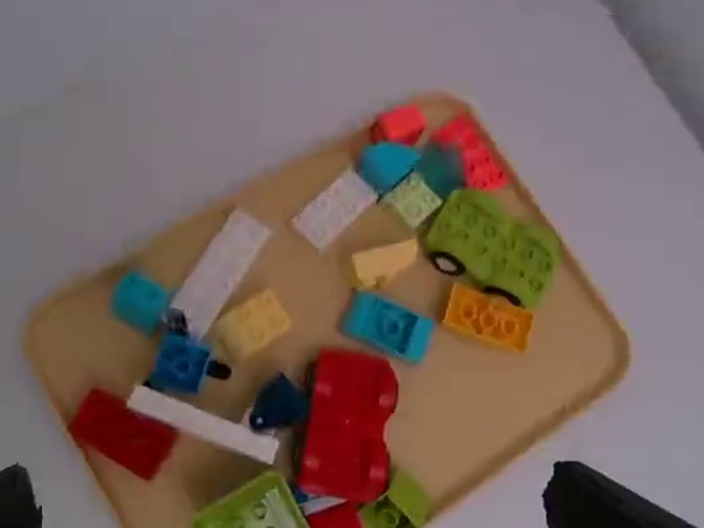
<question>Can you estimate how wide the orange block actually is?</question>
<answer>It's about 0.035 m across.</answer>
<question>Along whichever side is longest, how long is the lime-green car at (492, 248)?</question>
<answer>Estimated 0.098 m.</answer>
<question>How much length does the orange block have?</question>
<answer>I'd guess 0.065 m.</answer>
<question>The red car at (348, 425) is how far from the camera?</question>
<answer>0.348 m.</answer>
